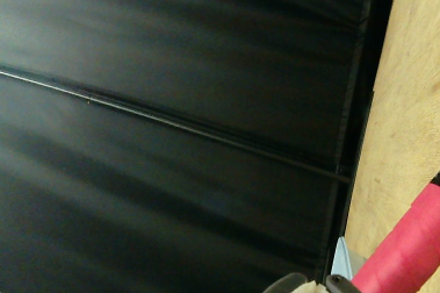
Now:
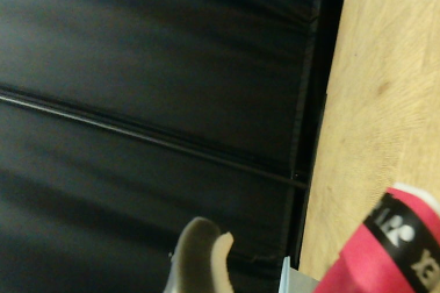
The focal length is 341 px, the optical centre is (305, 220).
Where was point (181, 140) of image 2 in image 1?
[240, 137]
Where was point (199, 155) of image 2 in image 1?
[256, 150]
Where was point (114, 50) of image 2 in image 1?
[183, 56]
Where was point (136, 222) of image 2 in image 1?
[200, 211]
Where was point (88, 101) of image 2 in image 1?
[161, 103]
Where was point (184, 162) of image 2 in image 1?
[242, 157]
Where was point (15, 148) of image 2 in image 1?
[99, 144]
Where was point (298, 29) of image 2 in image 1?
[350, 31]
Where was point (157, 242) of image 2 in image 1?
[217, 229]
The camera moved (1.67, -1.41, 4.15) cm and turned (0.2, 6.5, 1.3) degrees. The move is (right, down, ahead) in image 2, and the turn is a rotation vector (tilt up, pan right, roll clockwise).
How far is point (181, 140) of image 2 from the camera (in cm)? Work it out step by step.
Match in image 1: (240, 137)
Lens distortion: small
With the camera's turn undone = (240, 137) rotated by (-0.2, -6.5, -1.3) degrees = (197, 138)
Shift in x = 197 - 181 = 16 px
Pixels from centre = 197 - 305 = -108 px
Depth = (focal length * move right - pixels from centre * move ahead) / shift = (341 * 1.67 - (-108) * 4.15) / 16 = (569.47 - (-448.2)) / 16 = 1017.67 / 16 = 63.6 cm
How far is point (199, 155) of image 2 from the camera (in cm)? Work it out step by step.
Match in image 1: (256, 150)
Lens distortion: small
With the camera's turn undone = (256, 150) rotated by (-0.2, -6.5, -1.3) degrees = (214, 151)
Shift in x = 214 - 199 = 15 px
Pixels from centre = 214 - 305 = -91 px
Depth = (focal length * move right - pixels from centre * move ahead) / shift = (341 * 1.67 - (-91) * 4.15) / 15 = (569.47 - (-377.65)) / 15 = 947.12 / 15 = 63.1 cm
